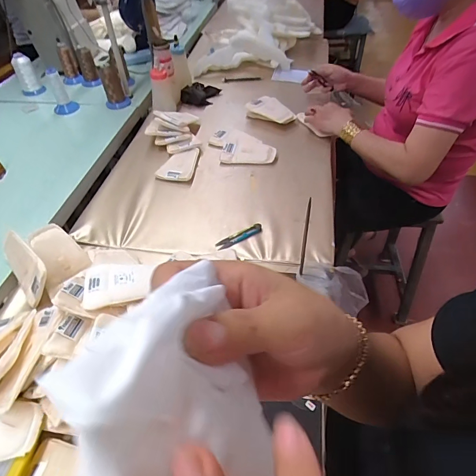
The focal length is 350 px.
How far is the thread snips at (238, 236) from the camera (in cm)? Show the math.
Edge pixels: (216, 247), (261, 226)
Real span ≈ 9.9 cm
Apparent span = √((261 - 216)² + (247 - 226)²) = 50 px
Depth = focal length · real span / apparent span = 350 · 9.9 / 50 = 69.3 cm
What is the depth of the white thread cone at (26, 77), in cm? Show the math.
Edge pixels: (14, 53), (37, 95)
Real span ≈ 14.4 cm
Apparent span = √((37 - 14)² + (95 - 53)²) = 48 px
Depth = focal length · real span / apparent span = 350 · 14.4 / 48 = 105.0 cm
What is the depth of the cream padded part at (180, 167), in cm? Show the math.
Edge pixels: (155, 172), (194, 171)
Real span ≈ 9.5 cm
Apparent span = √((194 - 155)² + (172 - 171)²) = 39 px
Depth = focal length · real span / apparent span = 350 · 9.5 / 39 = 85.3 cm
